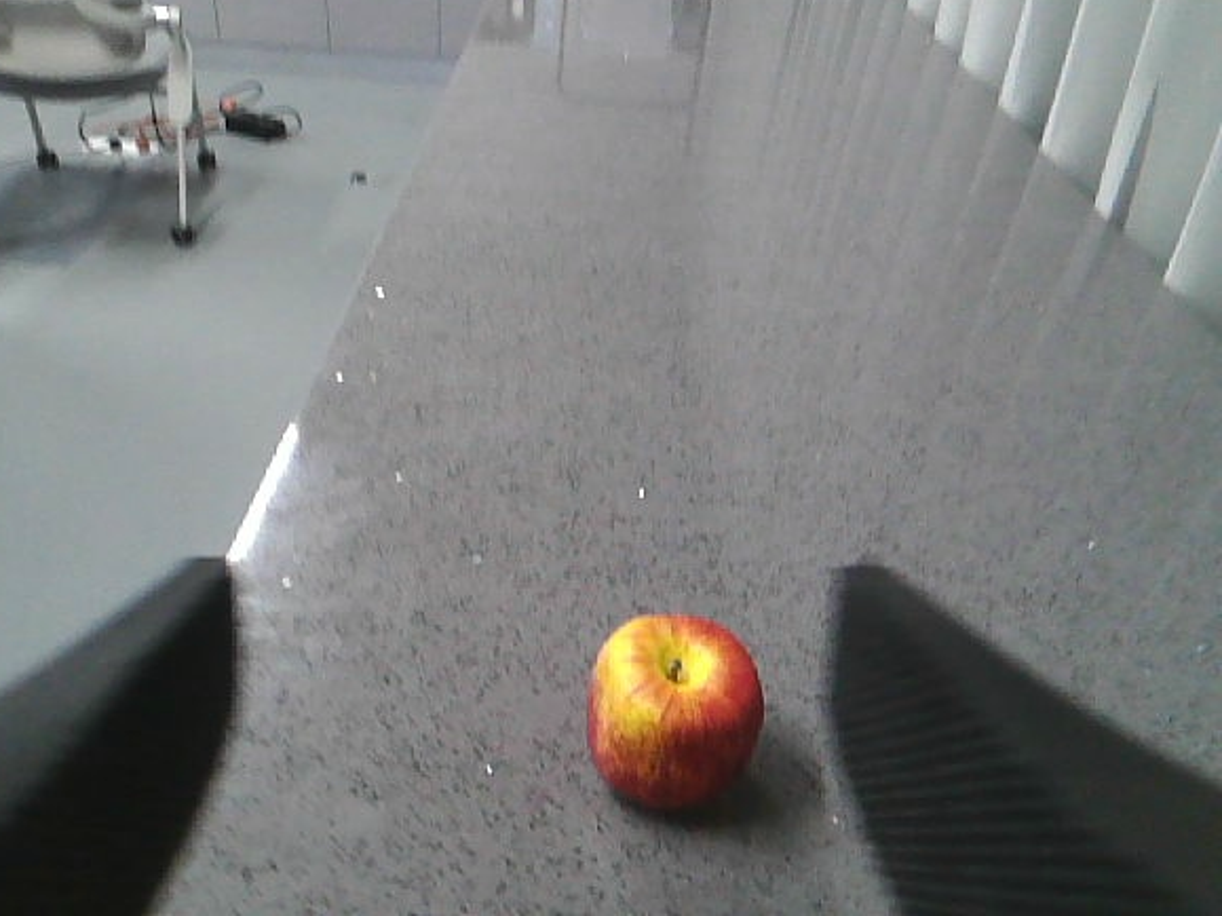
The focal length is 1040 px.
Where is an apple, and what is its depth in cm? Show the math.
Pixel: (676, 695)
Edges: (676, 615), (676, 809)
Size in pixels = 809 − 615 = 194 px
Physical size ≈ 7.4 cm
Distance = focal length × physical size ÷ size in pixels = 1040 × 7.4 ÷ 194 = 39.7 cm
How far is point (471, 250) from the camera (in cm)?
87.2
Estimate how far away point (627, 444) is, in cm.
64.7
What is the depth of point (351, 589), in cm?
52.9
